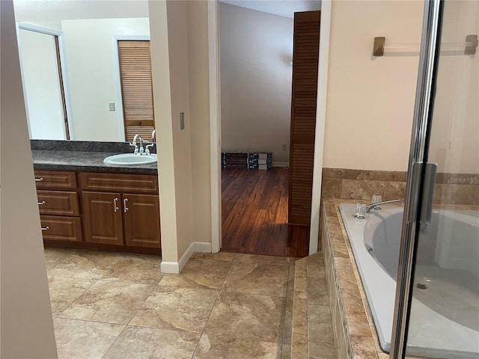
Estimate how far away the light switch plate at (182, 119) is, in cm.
281.1
